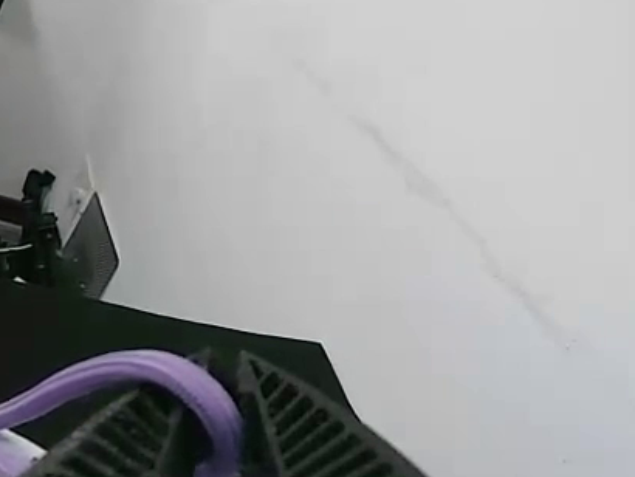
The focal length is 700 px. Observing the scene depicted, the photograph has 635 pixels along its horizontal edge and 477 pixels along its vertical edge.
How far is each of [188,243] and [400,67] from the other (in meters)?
0.506

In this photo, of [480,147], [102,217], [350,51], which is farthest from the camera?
[102,217]

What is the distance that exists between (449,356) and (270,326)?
312mm

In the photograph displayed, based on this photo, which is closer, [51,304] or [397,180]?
[51,304]

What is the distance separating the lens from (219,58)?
127.9cm

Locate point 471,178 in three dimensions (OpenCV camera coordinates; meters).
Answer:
(0.161, -0.063, 0.746)

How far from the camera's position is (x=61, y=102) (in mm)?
1815

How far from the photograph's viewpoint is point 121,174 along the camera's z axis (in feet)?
4.955

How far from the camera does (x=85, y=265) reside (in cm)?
154.1

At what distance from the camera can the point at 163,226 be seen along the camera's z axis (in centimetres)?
129.0

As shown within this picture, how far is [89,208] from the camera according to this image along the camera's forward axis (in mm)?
1612

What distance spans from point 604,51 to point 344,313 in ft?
1.287

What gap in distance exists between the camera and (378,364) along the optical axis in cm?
77.9

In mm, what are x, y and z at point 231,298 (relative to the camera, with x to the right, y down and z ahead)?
(-130, 90, 1044)

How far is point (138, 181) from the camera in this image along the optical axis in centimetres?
143.2

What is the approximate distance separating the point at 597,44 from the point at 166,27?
1074 millimetres

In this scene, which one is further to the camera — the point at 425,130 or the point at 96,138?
the point at 96,138

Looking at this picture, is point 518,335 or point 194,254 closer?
point 518,335

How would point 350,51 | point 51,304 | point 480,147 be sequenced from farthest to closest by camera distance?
1. point 350,51
2. point 480,147
3. point 51,304

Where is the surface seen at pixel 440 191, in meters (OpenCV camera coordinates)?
(0.134, -0.052, 0.774)

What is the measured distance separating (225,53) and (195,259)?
0.391 meters

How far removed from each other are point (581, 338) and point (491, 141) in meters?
0.227

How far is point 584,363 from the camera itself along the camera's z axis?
0.604 metres
